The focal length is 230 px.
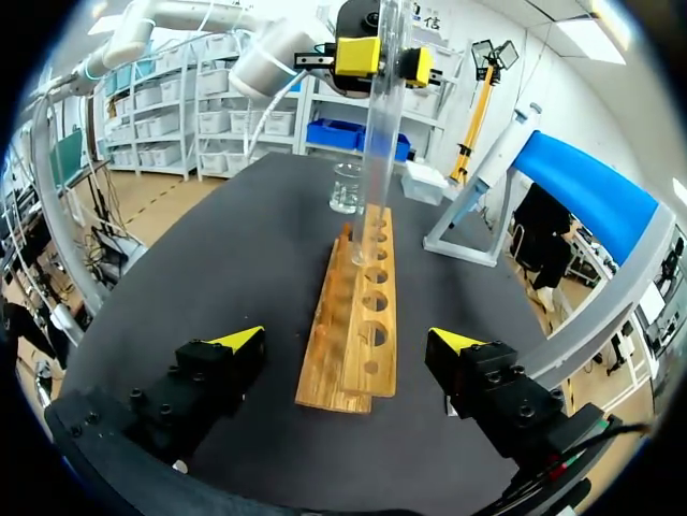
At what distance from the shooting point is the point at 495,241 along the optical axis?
1.218 feet

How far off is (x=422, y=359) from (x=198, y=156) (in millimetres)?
2595

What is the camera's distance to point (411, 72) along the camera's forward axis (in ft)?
0.30

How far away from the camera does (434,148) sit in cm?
200.3

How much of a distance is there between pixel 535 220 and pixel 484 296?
1.34 m

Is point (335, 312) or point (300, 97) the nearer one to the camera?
point (335, 312)

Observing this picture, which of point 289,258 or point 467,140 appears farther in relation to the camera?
point 467,140

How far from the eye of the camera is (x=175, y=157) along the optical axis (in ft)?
6.91

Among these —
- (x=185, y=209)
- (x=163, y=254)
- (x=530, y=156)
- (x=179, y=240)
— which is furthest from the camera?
(x=185, y=209)

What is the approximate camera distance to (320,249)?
1.137 feet

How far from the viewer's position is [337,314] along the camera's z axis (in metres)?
0.24

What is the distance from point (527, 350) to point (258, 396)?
36.6cm

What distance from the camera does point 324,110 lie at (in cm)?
200.0

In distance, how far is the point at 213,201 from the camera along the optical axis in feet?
1.32

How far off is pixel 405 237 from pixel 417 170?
0.832 feet

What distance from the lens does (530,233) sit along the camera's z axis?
1168 mm

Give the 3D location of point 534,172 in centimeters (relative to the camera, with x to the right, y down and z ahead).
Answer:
(21.8, -9.2, 18.6)

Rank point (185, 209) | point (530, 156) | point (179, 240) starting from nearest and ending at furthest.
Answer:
point (530, 156)
point (179, 240)
point (185, 209)

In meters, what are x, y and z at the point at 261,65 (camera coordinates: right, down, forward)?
(-0.127, -0.272, 0.229)

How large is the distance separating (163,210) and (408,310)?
223.6cm

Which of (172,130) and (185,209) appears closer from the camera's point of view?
(185,209)

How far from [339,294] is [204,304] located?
16.8cm

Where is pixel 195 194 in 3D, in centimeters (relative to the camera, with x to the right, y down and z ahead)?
(-150.0, -56.3, 182.1)
